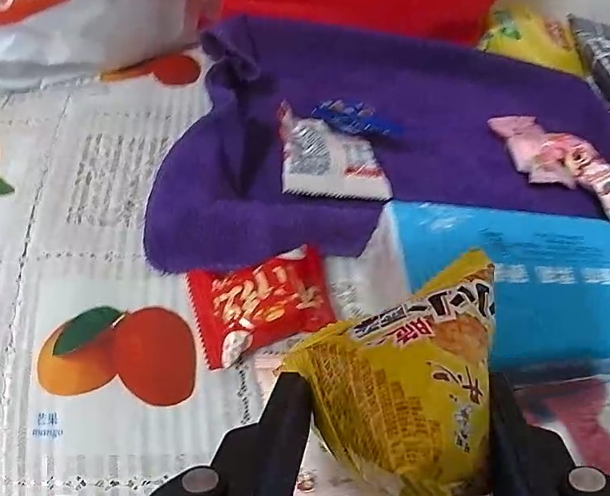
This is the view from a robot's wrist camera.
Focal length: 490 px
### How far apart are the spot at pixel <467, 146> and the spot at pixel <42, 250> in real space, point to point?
Roughly 29.6 cm.

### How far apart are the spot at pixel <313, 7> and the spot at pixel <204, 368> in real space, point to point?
Roughly 28.6 cm.

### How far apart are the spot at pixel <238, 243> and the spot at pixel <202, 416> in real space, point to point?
Roughly 8.6 cm.

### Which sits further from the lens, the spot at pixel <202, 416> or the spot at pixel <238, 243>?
The spot at pixel <238, 243>.

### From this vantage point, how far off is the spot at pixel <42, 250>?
Roughly 25.1 cm.

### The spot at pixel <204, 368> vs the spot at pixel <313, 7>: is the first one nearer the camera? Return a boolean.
True

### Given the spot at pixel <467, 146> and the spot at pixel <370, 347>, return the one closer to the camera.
The spot at pixel <370, 347>.

